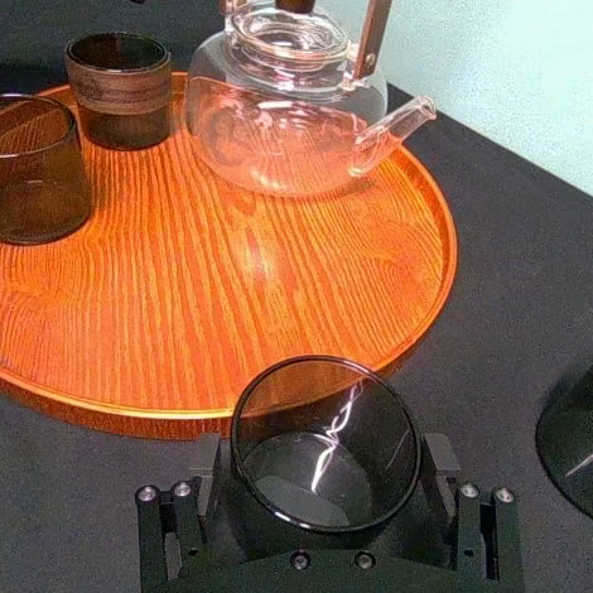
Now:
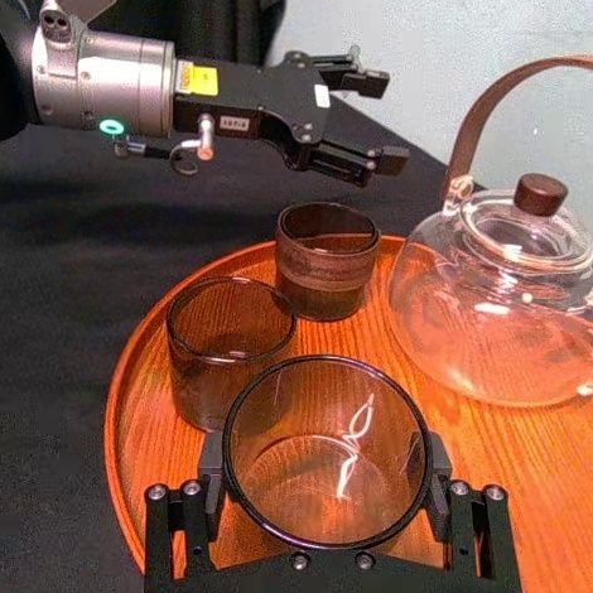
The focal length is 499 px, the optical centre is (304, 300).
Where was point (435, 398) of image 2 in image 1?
[235, 199]
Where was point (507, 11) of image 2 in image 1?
out of view
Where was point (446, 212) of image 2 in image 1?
[227, 28]
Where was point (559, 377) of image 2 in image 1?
[334, 163]
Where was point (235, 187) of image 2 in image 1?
[38, 41]
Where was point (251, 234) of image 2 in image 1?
[58, 83]
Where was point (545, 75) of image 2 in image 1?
out of view
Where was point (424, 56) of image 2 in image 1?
out of view
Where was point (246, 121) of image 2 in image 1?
out of view
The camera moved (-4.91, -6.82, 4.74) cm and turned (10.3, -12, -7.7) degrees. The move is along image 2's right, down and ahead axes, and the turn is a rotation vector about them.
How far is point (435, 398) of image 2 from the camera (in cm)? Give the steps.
Match in image 1: (235, 199)
Lens distortion: small
With the camera's turn undone = (235, 199) rotated by (-10.3, 12, 7.7) degrees = (348, 289)
Parallax in y = 289 - 398 = -109 px
Pixels from centre = 289 - 300 = -11 px
Depth = (focal length * move down - pixels from centre * move ahead) / parallax = (499 * (-6.82) - (-11) * 4.74) / (-109) = (-3403.18 - (-52.14)) / (-109) = -3351.04 / (-109) = 30.7 cm
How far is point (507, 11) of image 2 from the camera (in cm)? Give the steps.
Match in image 1: out of view, so can't triangulate
Estimated depth ~ 50.1 cm
